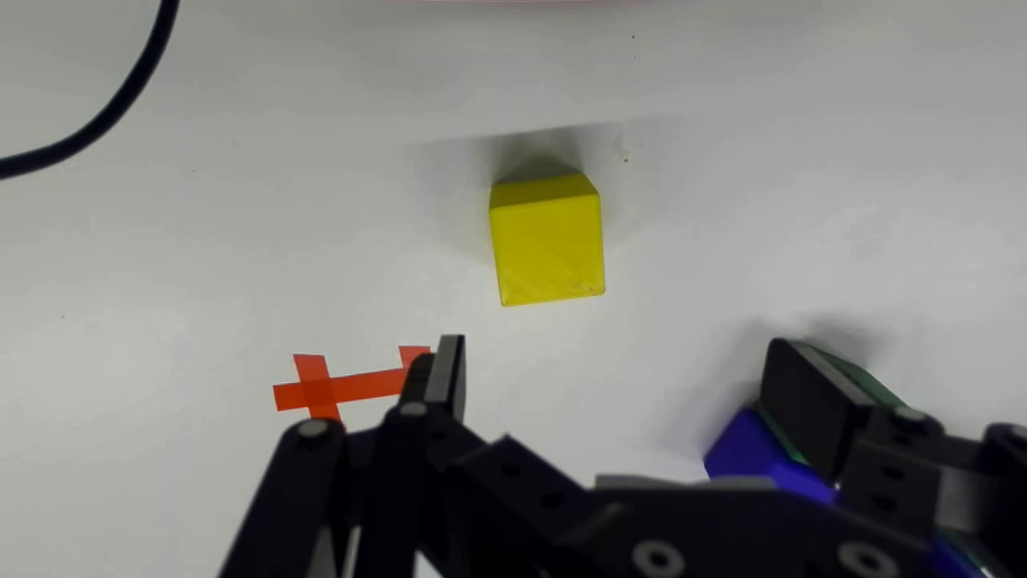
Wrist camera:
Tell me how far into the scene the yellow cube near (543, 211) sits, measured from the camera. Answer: About 24.4 cm.
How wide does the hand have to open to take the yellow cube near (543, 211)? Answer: About 4.9 cm.
